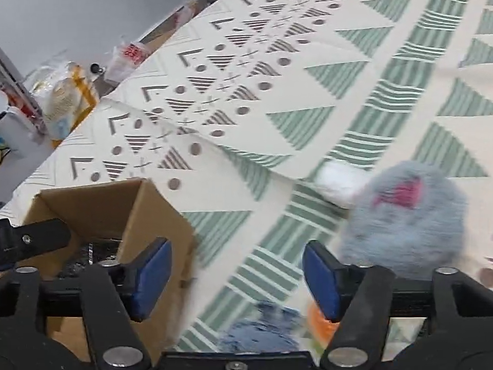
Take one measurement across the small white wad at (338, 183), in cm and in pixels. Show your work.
Physical size ≈ 3.7 cm
Endpoints: (329, 202), (350, 163)
Size in the image = sqrt((350 - 329)^2 + (202 - 163)^2) = 44 px
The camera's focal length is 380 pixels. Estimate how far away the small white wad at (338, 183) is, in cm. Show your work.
Depth = focal length * physical size / size in the image = 380 * 3.7 / 44 = 32.0 cm
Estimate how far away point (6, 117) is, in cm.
132.3
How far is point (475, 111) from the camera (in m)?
0.332
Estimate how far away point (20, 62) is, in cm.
125.5
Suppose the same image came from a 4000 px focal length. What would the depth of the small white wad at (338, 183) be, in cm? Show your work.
Depth = focal length * physical size / size in the image = 4000 * 3.7 / 44 = 336.4 cm
